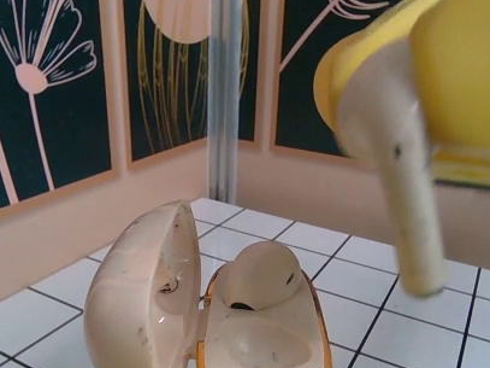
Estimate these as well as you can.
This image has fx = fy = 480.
Prompt: In this picture, how far from the camera is the lid? Answer in a sentence.
Response: It's roughly 6.7 cm from the lens.

Prompt: Could you tell me whether the earbud would fit into a gap 4 cm wide?
Response: yep

Prompt: How far does the earbud lie from the point of view of this shot? Tell me briefly.
Response: Roughly 9.3 cm from the viewpoint.

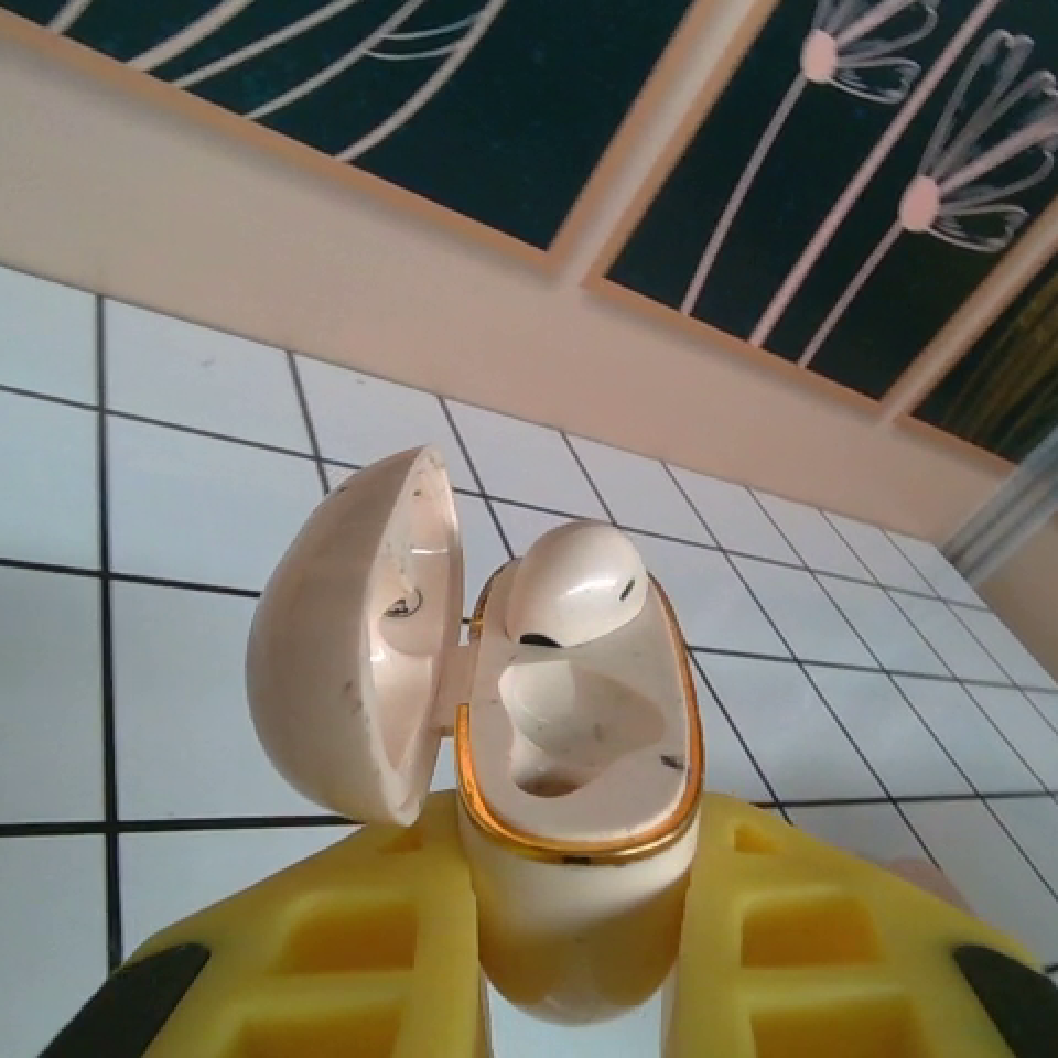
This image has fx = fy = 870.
Prompt: In this picture, how far from the camera is the earbud? Answer in a sentence.
Response: It's roughly 9.2 cm from the lens.

Prompt: How far does the charging case lie from the point of view of this shot? Tell me briefly.
Response: Roughly 8.3 cm from the viewpoint.

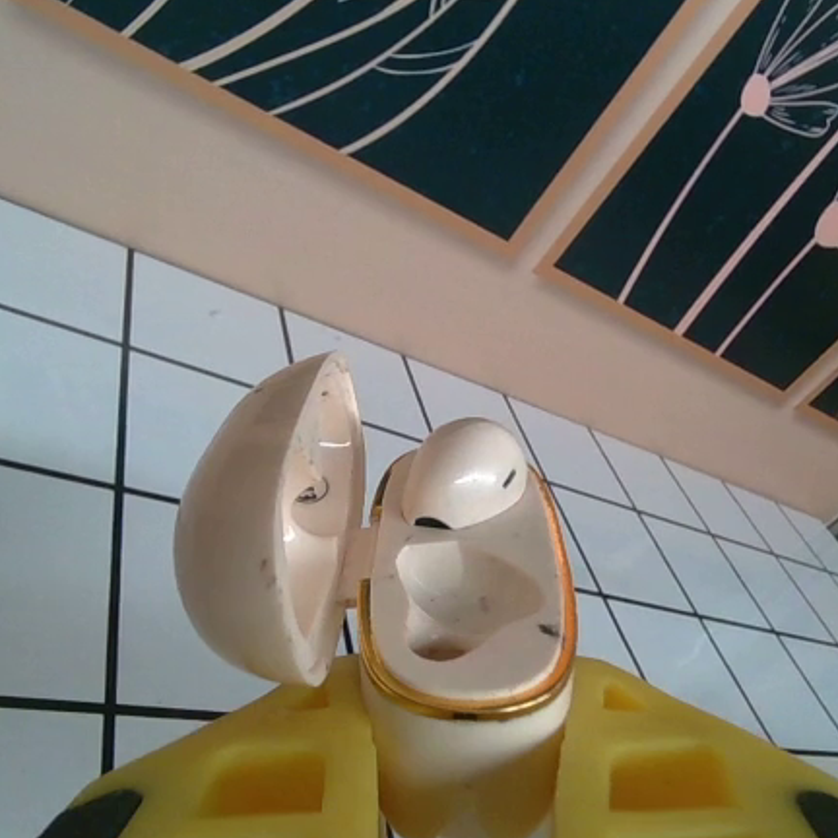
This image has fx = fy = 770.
Prompt: In this picture, how far from the camera is the seated earbud? Answer in a sentence.
Response: It's roughly 9.1 cm from the lens.

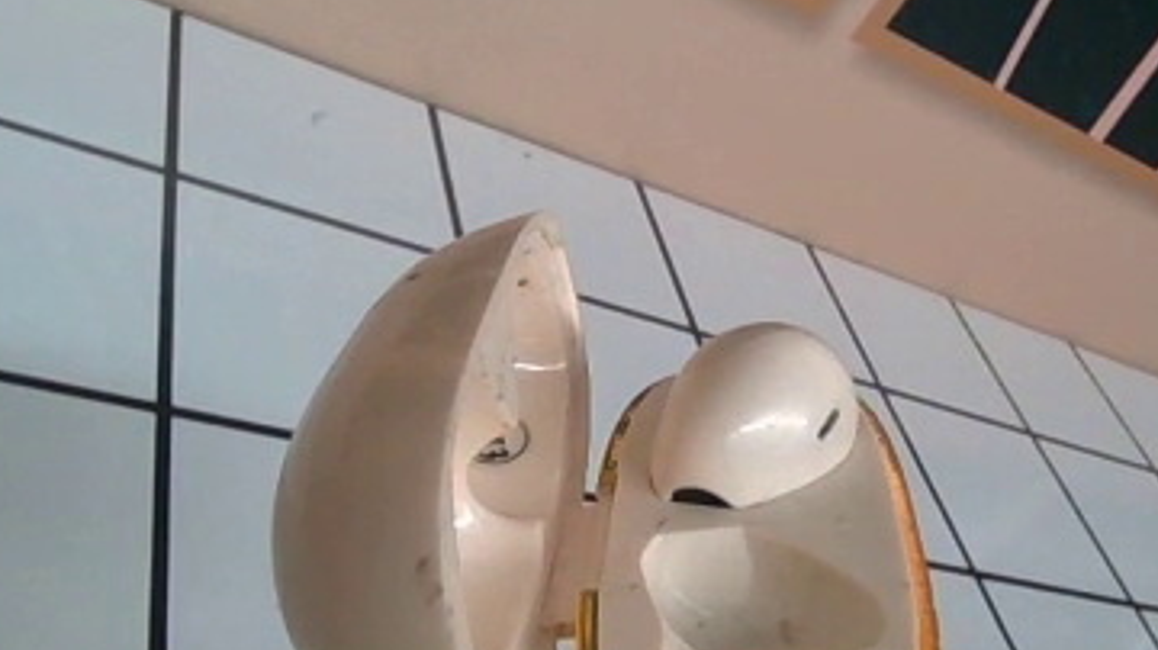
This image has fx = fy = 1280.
Prompt: In this picture, how far from the camera is the earbud? Answer in a sentence.
Response: It's roughly 9.3 cm from the lens.

